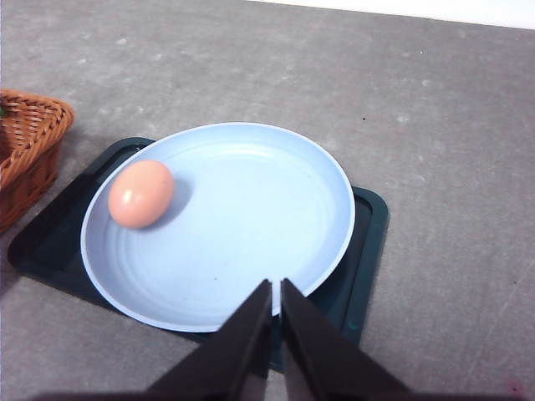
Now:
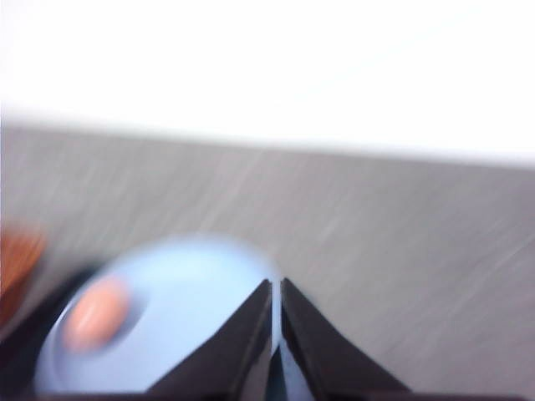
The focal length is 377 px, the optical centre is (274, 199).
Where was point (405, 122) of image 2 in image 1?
out of view
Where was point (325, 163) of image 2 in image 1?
[402, 40]
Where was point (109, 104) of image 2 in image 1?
out of view
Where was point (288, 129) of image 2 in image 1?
out of view
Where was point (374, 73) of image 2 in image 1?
out of view
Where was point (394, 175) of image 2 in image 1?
[490, 58]
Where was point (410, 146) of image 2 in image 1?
[512, 22]
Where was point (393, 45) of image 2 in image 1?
out of view
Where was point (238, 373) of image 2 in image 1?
on the gripper
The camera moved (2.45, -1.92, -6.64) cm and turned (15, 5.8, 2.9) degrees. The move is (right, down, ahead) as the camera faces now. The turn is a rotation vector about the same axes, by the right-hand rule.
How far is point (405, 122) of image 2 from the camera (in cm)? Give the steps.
Same point in image 1: out of view, so can't triangulate
Depth by eye ~ 66.0 cm
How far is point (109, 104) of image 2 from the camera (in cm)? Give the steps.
Same point in image 1: out of view, so can't triangulate
Depth by eye ~ 76.9 cm
